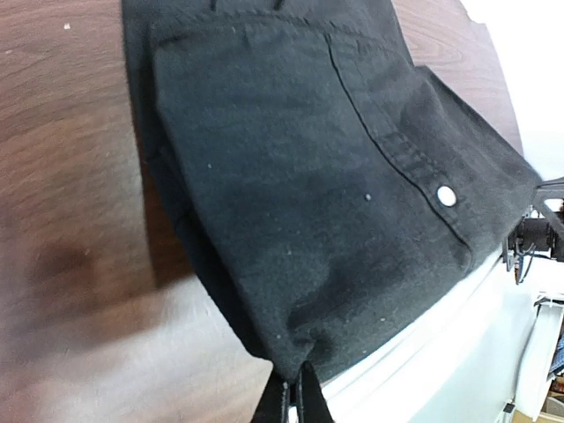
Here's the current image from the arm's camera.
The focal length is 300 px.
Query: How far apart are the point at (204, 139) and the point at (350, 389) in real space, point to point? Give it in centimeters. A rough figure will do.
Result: around 22 centimeters
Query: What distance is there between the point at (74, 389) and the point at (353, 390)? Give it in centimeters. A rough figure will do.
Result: around 21 centimeters
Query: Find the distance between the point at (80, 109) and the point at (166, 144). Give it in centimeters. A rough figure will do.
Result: around 5 centimeters
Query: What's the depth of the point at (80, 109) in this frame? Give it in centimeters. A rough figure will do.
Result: around 12 centimeters
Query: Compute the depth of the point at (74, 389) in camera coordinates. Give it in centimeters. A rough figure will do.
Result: around 12 centimeters
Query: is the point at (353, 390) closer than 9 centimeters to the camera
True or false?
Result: false
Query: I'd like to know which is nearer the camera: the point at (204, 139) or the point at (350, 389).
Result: the point at (204, 139)
